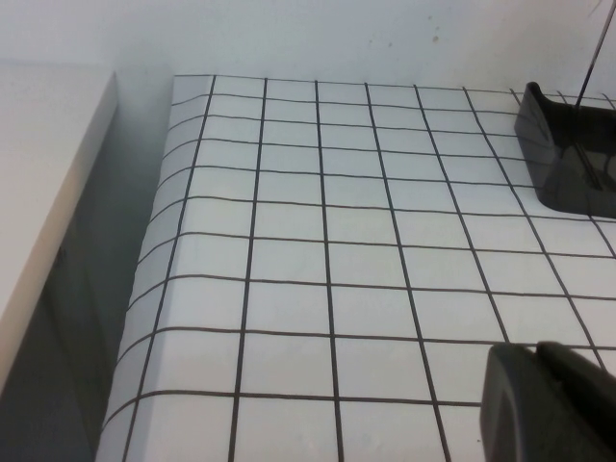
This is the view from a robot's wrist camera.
Locate the gridded cloth with one point. If something is missing from the image, reply 'null'.
(318,290)
